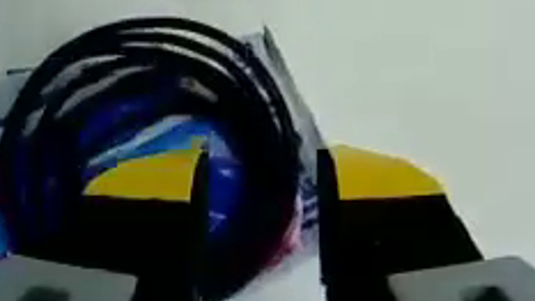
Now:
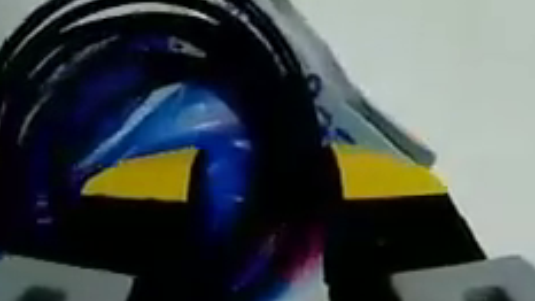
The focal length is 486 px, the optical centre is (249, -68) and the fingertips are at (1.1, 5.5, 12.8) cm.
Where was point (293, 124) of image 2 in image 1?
[278, 172]
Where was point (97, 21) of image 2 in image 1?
[130, 52]
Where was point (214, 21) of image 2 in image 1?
[226, 72]
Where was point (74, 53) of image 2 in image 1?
[99, 78]
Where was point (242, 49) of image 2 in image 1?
[250, 106]
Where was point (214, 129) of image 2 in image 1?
[213, 158]
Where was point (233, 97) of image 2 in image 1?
[233, 141]
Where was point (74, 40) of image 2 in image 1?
[101, 67]
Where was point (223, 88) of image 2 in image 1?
[225, 129]
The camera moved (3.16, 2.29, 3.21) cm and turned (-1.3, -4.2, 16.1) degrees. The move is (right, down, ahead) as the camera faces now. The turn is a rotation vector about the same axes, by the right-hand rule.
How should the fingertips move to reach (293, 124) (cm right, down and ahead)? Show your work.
In image 1: (278, 172)
Lens distortion: too large to triangulate
Depth: about 12.3 cm
Right of the camera: about 1.2 cm
Down from the camera: about 5.1 cm
From the fingertips = (right, down, depth) - fingertips = (1.2, 5.1, 12.3) - (1.1, 5.5, 12.8) = (0.1, -0.4, -0.5) cm
Would closing now pinch that exact spot? yes
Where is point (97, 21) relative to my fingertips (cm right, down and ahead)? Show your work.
In image 1: (130, 52)
Lens distortion: small
Corrected for the turn = (130, 52) rotated by (1.3, 4.2, -16.1) degrees = (203, 62)
Disparity in x = 203 - 97 = 106 px
Pixels from centre = 203 - 249 = -46 px
Depth = (focal length * move right - pixels from centre * move ahead) / disparity = (486 * 3.16 - (-46) * 3.21) / 106 = (1535.76 - (-147.66)) / 106 = 1683.42 / 106 = 15.9 cm
Right of the camera: about -5.2 cm
Down from the camera: about 3.1 cm
From the fingertips = (right, down, depth) - fingertips = (-5.2, 3.1, 15.9) - (1.1, 5.5, 12.8) = (-6.3, -2.4, 3.1) cm
Would closing now pinch that exact spot? no
